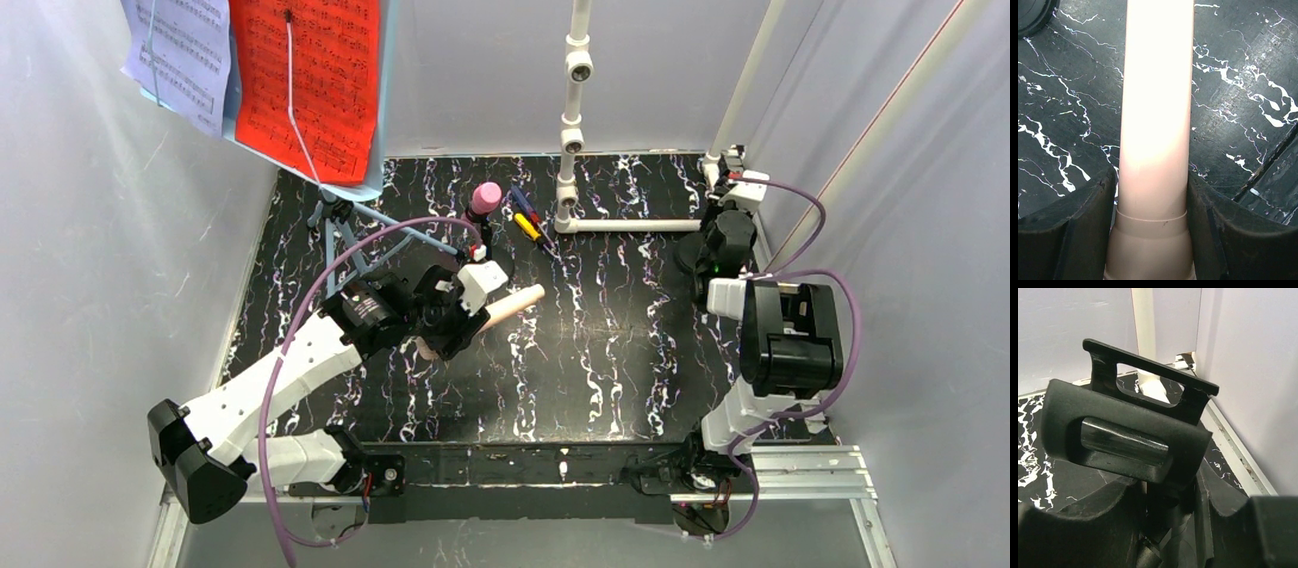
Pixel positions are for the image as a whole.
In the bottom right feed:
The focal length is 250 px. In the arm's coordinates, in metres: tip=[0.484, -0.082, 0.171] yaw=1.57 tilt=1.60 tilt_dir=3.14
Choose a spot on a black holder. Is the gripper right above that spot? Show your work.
Black holder: at (1128, 434)
Where the gripper would land: (1169, 545)
Gap right in the image ≈ -0.013 m
Gap up in the image ≈ -0.037 m (measured in the arm's xy plane; from this camera angle, the point appears above the landing spot)
Image right, in the arm's axes = (cos(yaw), sin(yaw)) = (cos(1.57), sin(1.57)) = (0.001, 1.000)
Image up, in the arm's axes = (-sin(yaw), cos(yaw)) = (-1.000, 0.001)
Move = gap right · image right + gap up · image up = -0.013 · (0.001, 1.000) + (-0.037) · (-1.000, 0.001) = (0.037, -0.013) m
Target = tip + move = (0.484, -0.082) + (0.037, -0.013) = (0.521, -0.095) m
Length of the move = √(0.037² + (-0.013)²) = 0.039 m
Lined up (within 0.02 m)? 0.039 ≥ 0.02, so no
